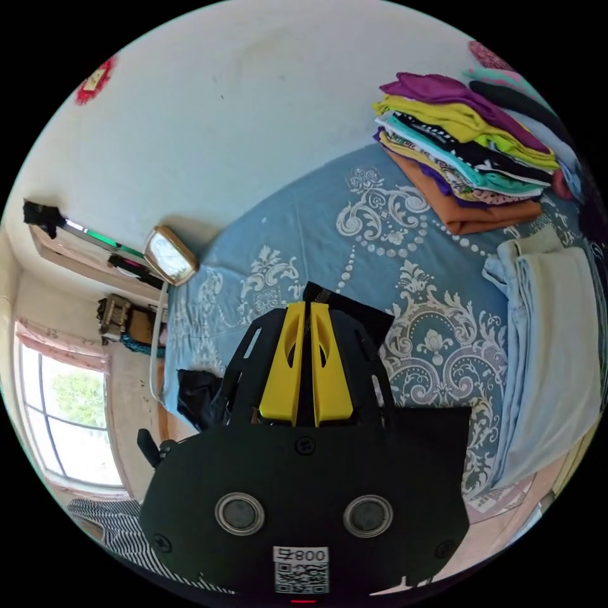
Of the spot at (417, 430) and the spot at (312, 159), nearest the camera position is the spot at (417, 430).
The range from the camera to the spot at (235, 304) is 70 cm.
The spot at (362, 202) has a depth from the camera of 47 cm.
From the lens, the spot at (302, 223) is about 59 cm away.
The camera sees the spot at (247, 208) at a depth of 84 cm.
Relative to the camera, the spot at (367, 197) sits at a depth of 47 cm.
